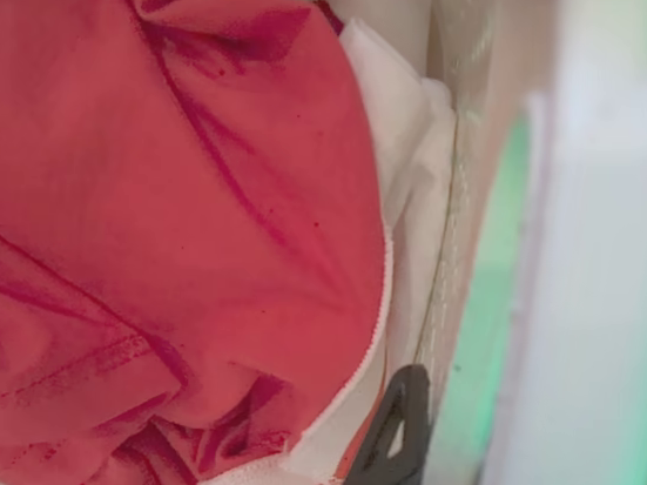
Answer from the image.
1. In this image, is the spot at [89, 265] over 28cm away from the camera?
no
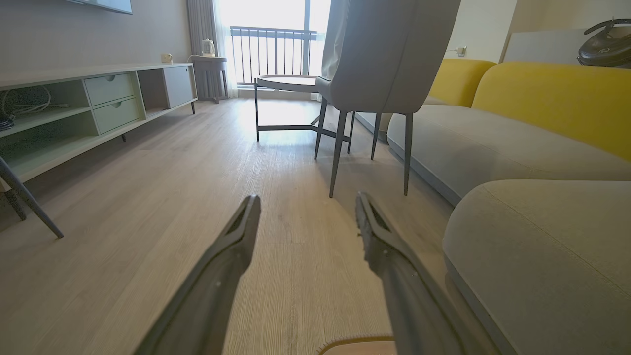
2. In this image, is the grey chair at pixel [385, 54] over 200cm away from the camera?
no
